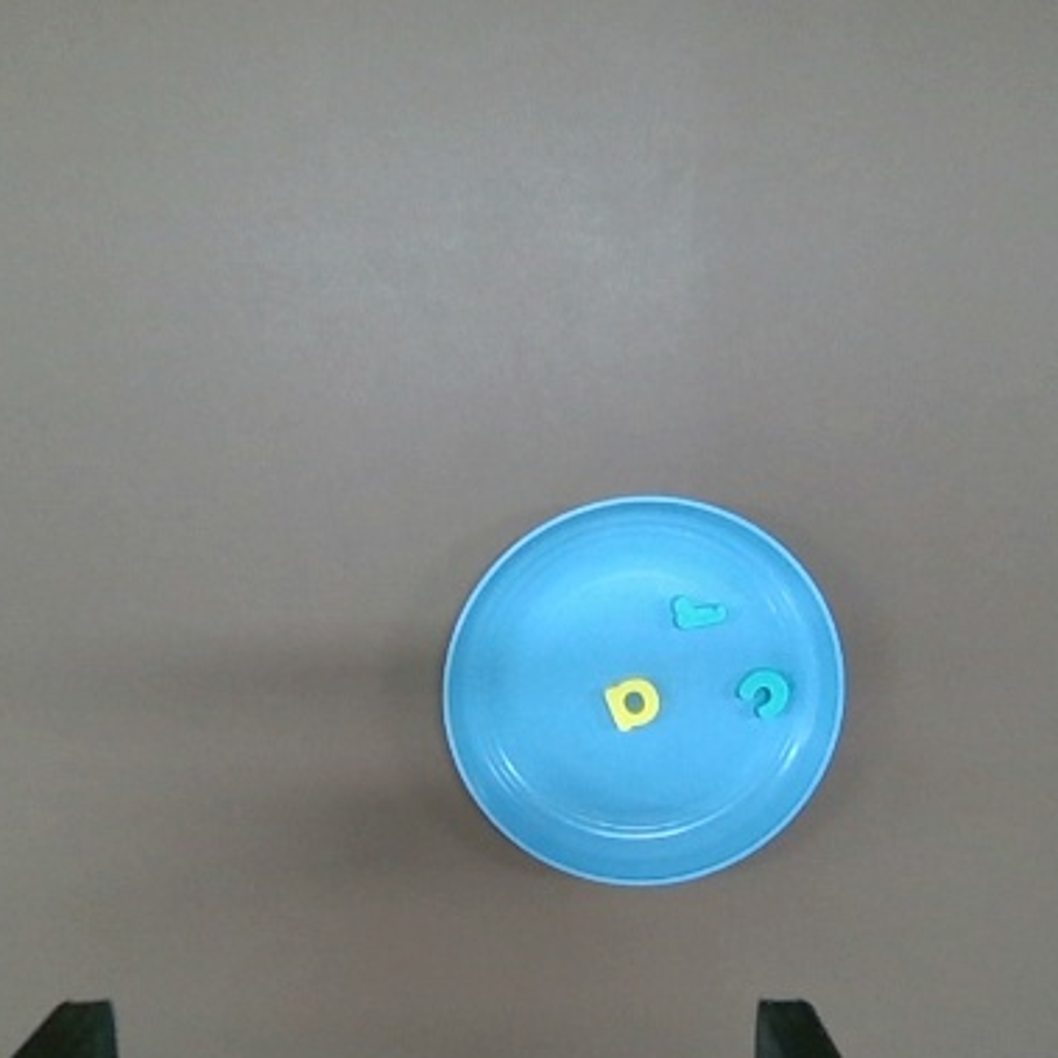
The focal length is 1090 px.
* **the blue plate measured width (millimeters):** 198
